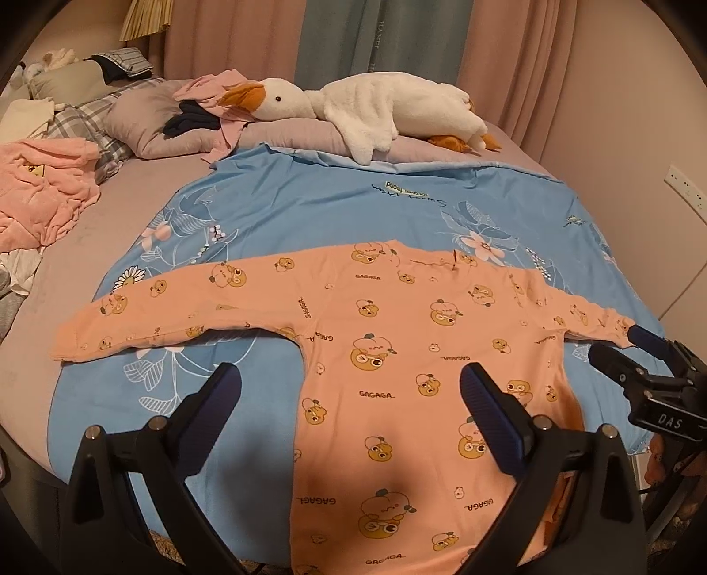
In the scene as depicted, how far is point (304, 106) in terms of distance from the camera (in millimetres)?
642

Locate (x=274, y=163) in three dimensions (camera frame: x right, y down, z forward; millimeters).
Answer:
(-183, -287, 552)

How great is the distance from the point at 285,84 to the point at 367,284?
65.3 cm

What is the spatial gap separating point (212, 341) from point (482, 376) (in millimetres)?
258

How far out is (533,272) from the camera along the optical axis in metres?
0.40

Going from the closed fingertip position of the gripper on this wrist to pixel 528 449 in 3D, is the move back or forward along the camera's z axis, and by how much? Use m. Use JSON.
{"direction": "back", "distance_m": 0.073}

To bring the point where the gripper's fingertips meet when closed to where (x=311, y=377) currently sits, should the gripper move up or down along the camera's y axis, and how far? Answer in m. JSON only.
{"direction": "down", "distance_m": 0.048}

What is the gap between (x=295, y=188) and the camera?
0.49 meters

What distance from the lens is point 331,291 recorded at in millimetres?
328

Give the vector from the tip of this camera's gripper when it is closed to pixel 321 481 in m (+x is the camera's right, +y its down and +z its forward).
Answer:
(-0.026, 0.118, 0.046)

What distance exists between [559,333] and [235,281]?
17.44 inches

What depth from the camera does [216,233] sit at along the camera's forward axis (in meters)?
0.37

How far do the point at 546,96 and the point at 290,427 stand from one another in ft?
6.29

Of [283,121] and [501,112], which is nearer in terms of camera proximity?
[283,121]

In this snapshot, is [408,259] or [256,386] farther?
[408,259]

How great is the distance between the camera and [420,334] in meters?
0.30

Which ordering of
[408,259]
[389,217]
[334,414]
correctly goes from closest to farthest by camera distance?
[334,414], [408,259], [389,217]

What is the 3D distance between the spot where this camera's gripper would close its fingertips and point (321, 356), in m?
0.14

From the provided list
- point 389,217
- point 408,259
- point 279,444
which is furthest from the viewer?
point 389,217

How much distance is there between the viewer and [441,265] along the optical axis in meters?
0.40

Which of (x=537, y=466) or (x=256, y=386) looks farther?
(x=256, y=386)

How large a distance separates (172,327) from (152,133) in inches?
27.66

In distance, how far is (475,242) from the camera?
468 mm

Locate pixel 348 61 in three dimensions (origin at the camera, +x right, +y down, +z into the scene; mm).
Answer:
(-29, -1123, 990)

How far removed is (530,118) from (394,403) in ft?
5.81

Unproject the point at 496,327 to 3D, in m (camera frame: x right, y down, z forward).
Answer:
(0.187, 0.049, 0.322)

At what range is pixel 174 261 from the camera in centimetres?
32.3
